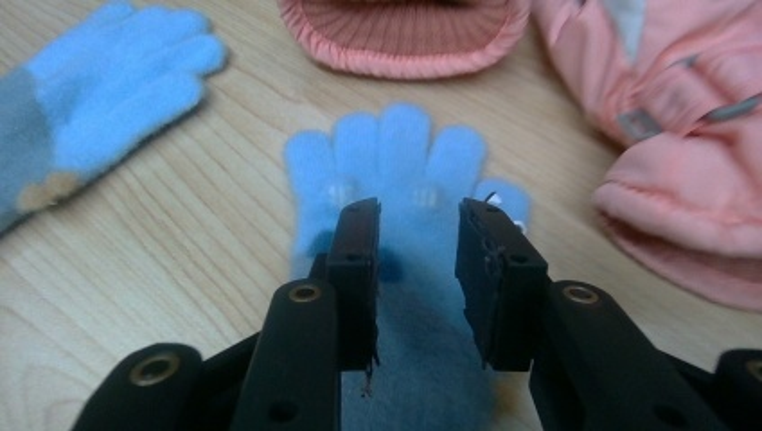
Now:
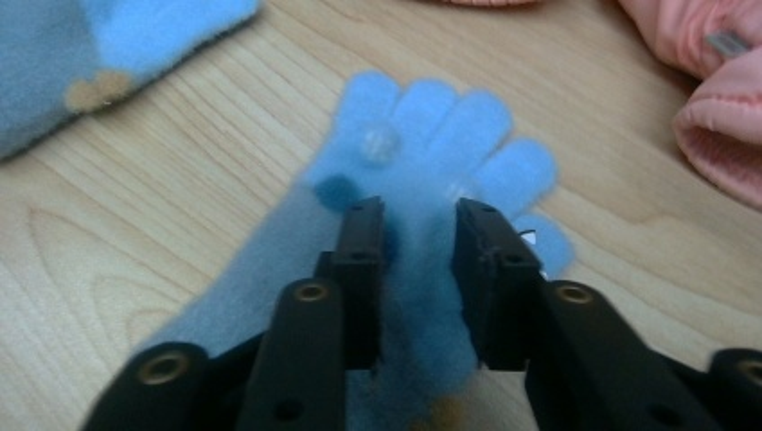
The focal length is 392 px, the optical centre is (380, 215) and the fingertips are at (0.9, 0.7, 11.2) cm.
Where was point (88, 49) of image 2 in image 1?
[45, 152]
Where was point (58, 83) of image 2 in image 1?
[13, 187]
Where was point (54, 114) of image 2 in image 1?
[10, 214]
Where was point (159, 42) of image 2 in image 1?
[108, 139]
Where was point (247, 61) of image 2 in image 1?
[189, 150]
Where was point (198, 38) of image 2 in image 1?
[142, 133]
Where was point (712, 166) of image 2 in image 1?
[635, 246]
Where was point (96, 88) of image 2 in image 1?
[44, 190]
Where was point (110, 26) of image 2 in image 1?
[68, 127]
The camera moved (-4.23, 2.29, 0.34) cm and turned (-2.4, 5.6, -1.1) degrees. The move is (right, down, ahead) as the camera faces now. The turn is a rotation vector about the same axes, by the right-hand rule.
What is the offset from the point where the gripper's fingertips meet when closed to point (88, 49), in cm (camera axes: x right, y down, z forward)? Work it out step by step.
In image 1: (45, 152)
Lens distortion: small
Without the rotation = (45, 152) rotated by (2.4, -5.6, 1.1) degrees = (-29, 121)
Shift in x = -29 - 88 = -117 px
Pixels from centre = -29 - 380 = -409 px
Depth = (focal length * move right - pixels from centre * move ahead) / shift = (392 * (-4.23) - (-409) * 0.34) / (-117) = (-1658.16 - (-139.06)) / (-117) = -1519.1 / (-117) = 13.0 cm
Right of the camera ≈ -9.8 cm
Down from the camera ≈ -5.6 cm
Offset = (right, down, depth) - fingertips = (-9.8, -5.6, 13.0) - (0.9, 0.7, 11.2) = (-10.7, -6.3, 1.8) cm
Between the fingers? no
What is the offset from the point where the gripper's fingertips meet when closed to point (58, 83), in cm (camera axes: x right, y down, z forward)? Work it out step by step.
In image 1: (13, 187)
Lens distortion: small
Without the rotation = (13, 187) rotated by (2.4, -5.6, 1.1) degrees = (-68, 158)
Shift in x = -68 - 58 = -126 px
Pixels from centre = -68 - 380 = -448 px
Depth = (focal length * move right - pixels from centre * move ahead) / shift = (392 * (-4.23) - (-448) * 0.34) / (-126) = (-1658.16 - (-152.32)) / (-126) = -1505.84 / (-126) = 12.0 cm
Right of the camera ≈ -10.0 cm
Down from the camera ≈ -4.1 cm
Offset = (right, down, depth) - fingertips = (-10.0, -4.1, 12.0) - (0.9, 0.7, 11.2) = (-10.9, -4.8, 0.8) cm
Between the fingers? no
